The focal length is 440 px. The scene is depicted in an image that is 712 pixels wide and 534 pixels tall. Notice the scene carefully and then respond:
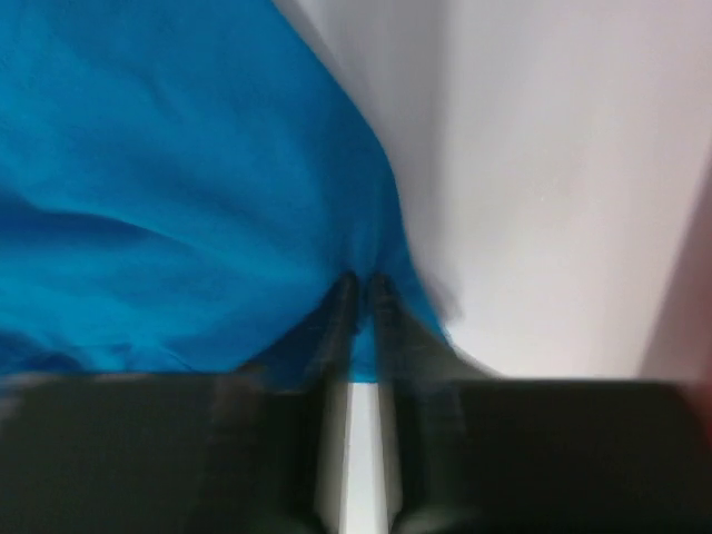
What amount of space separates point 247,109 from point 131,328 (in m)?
0.10

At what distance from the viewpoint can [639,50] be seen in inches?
4.20

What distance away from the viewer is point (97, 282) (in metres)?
0.15

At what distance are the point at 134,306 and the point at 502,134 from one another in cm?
13.8

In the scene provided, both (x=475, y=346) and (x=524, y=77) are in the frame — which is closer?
(x=524, y=77)

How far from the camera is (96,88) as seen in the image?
0.388 feet

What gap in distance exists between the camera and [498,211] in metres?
0.14

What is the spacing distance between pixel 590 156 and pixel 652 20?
0.03m

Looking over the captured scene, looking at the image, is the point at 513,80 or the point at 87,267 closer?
the point at 513,80

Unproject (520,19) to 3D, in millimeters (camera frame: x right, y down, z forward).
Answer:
(39, -62, 107)

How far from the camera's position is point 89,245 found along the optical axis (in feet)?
0.47

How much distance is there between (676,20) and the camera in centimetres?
10.2

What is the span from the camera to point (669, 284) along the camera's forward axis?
0.14 metres

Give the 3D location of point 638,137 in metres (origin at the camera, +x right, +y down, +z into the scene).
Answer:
(0.076, -0.036, 0.118)

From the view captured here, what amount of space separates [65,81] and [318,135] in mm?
70

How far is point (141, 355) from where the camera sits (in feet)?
0.57
